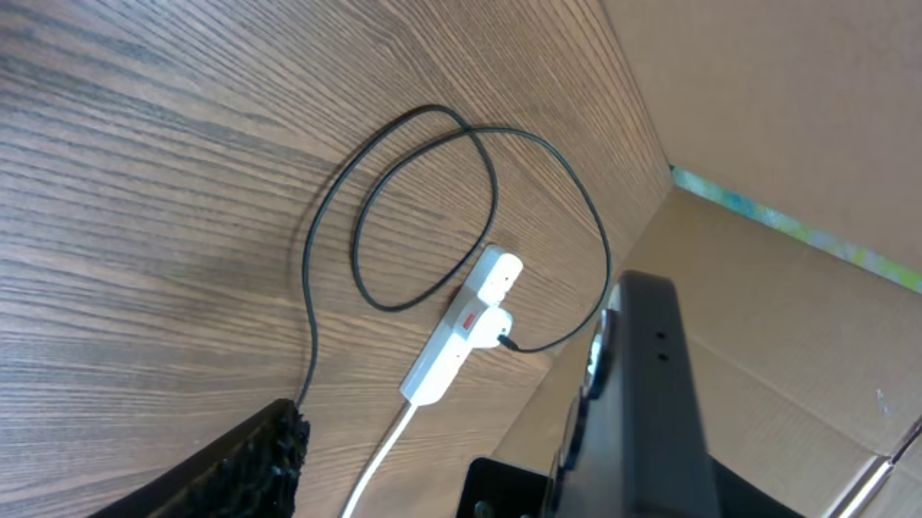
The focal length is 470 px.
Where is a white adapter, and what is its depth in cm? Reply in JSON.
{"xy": [476, 323], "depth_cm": 49.9}
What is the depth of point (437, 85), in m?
0.368
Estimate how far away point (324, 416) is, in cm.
48.2
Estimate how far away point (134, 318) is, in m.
0.297
